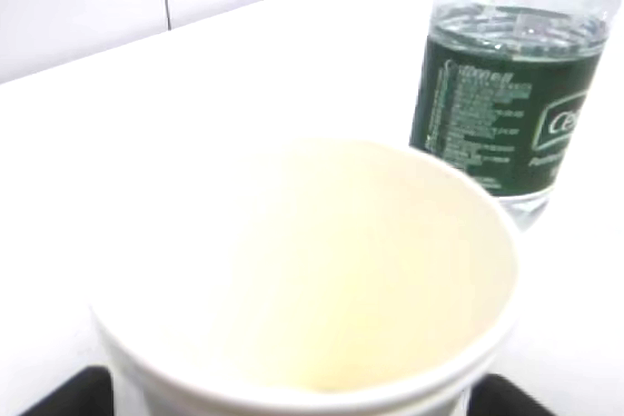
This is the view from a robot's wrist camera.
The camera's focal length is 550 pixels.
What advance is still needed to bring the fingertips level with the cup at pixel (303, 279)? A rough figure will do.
Something like 2 cm.
